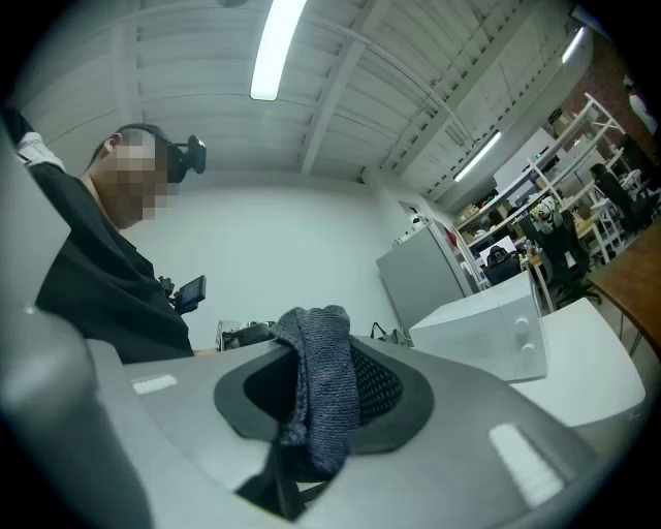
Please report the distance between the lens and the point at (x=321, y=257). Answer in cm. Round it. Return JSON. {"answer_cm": 122}
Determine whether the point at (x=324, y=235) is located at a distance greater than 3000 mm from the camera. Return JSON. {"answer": false}
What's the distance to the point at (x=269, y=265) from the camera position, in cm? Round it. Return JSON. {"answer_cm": 102}
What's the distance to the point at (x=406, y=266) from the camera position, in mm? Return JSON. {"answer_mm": 1074}
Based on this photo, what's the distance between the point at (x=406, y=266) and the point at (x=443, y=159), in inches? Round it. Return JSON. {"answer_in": 90}
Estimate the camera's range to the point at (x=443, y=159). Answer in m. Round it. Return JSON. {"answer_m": 1.96}
